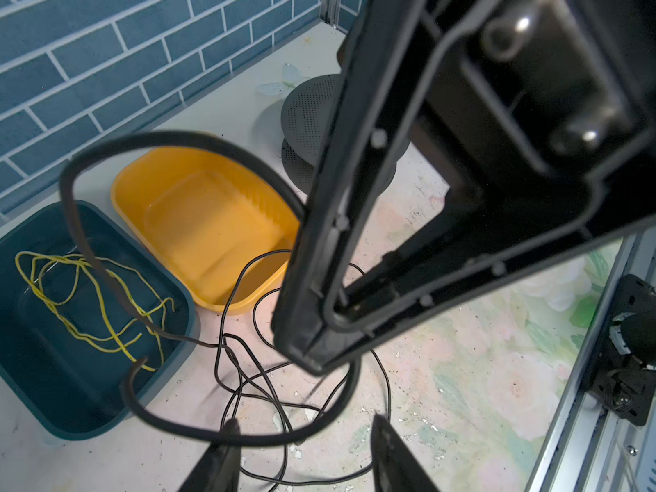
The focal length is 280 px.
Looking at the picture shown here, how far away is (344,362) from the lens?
65mm

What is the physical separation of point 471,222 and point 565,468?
1.384 ft

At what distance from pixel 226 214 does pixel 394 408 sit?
335 mm

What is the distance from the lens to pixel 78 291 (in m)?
0.33

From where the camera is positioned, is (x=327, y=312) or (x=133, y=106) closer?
(x=327, y=312)

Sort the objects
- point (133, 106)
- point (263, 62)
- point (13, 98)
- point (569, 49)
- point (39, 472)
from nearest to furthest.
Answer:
point (569, 49)
point (39, 472)
point (13, 98)
point (133, 106)
point (263, 62)

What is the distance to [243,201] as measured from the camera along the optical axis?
1.384 ft

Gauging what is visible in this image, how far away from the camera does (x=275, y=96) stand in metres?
0.55

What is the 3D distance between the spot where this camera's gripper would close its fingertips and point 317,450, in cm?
25.7

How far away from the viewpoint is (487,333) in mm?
387

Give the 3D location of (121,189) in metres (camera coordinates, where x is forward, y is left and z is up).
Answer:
(0.343, 0.271, 0.069)

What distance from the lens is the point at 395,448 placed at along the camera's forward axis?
7.3 centimetres

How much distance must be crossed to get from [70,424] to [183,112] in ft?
1.52

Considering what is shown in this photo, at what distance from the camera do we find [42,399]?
0.770 feet

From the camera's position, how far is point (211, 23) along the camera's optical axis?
500 millimetres

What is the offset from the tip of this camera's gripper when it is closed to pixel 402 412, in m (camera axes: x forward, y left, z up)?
(0.236, -0.097, -0.129)

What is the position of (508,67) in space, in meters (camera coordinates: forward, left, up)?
(0.053, -0.030, 0.028)

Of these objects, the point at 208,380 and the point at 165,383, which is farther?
the point at 208,380

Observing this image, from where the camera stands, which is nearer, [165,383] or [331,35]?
[165,383]

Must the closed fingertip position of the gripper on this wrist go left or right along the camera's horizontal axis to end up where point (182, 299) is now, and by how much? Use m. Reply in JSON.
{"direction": "left", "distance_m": 0.172}

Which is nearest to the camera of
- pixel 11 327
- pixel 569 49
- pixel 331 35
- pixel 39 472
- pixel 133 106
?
pixel 569 49

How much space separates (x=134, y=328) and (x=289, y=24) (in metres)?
0.67

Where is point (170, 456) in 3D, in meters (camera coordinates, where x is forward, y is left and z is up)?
(0.269, 0.171, -0.214)

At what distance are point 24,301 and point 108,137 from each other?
277mm

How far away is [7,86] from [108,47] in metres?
0.13

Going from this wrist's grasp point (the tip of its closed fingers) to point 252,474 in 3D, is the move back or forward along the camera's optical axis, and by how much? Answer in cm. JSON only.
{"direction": "forward", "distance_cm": 18.4}

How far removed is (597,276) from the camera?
1.495 ft
